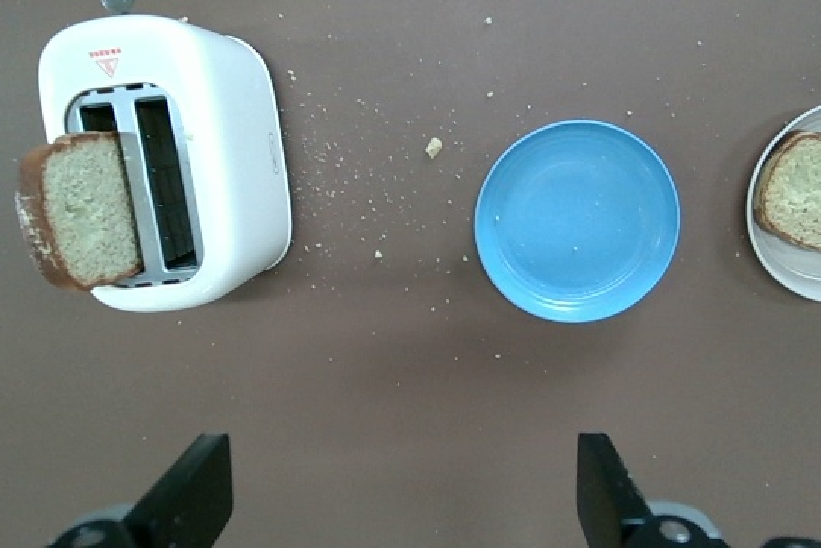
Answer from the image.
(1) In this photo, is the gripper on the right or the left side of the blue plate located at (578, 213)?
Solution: left
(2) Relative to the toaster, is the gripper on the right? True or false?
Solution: True.
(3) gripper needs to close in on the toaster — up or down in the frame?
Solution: up
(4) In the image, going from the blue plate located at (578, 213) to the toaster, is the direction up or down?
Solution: up
